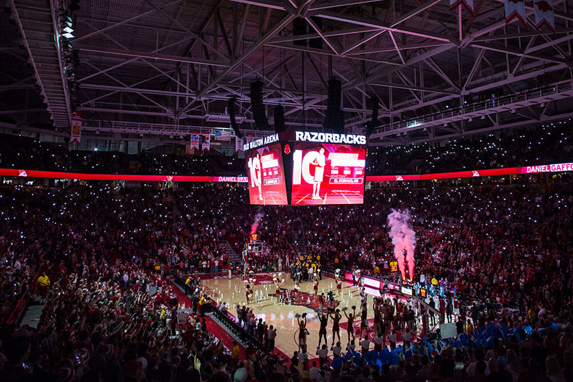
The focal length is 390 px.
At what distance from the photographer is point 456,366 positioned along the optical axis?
7.02m

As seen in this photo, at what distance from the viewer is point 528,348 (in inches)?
239

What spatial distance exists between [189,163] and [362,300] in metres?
26.6

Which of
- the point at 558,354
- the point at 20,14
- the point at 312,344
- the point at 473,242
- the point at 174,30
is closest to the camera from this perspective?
the point at 558,354

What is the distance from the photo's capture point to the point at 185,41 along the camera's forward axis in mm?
17651

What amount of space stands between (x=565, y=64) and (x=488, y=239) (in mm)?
10515

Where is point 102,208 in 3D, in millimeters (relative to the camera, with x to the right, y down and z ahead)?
(-13751, 1305, 29744)

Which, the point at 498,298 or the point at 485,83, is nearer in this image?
the point at 498,298

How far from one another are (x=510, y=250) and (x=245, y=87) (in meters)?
16.7

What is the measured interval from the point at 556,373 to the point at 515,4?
8224 millimetres

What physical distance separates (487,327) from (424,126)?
16.6m

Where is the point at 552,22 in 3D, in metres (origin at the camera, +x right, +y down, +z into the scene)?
(6.77, -4.28, 9.72)

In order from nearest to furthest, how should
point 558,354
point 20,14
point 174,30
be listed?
point 558,354
point 20,14
point 174,30

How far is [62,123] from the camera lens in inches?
823

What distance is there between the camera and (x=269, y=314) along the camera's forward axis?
17378mm

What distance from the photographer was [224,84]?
20289 millimetres

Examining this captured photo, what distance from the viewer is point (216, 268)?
27853mm

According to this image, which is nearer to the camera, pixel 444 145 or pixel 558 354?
pixel 558 354

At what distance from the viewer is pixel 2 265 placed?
1616 cm

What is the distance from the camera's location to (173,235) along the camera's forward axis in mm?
28930

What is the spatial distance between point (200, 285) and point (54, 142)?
857 inches

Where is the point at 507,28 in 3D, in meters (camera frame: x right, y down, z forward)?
(9.65, -7.08, 16.74)

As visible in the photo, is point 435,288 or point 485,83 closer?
point 435,288
